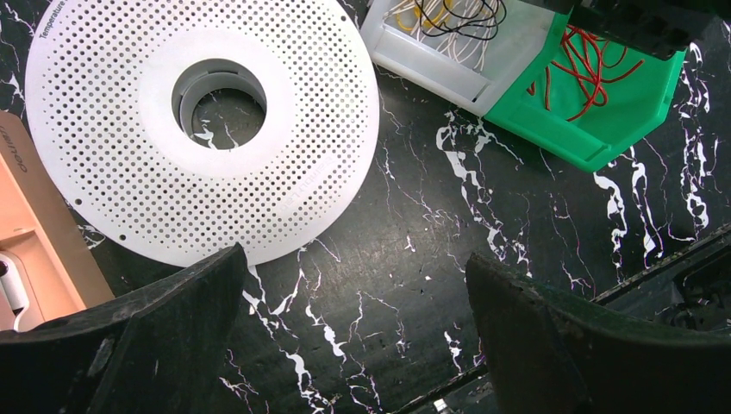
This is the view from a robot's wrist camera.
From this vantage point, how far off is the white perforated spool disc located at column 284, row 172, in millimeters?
approx. 235 millimeters
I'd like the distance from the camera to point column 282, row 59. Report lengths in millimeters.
approx. 229 millimeters
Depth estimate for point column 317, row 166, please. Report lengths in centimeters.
approx. 23.6 centimeters
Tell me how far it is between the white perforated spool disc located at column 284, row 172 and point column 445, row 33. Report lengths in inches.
approx. 7.7 inches
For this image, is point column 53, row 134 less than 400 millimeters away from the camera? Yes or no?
yes
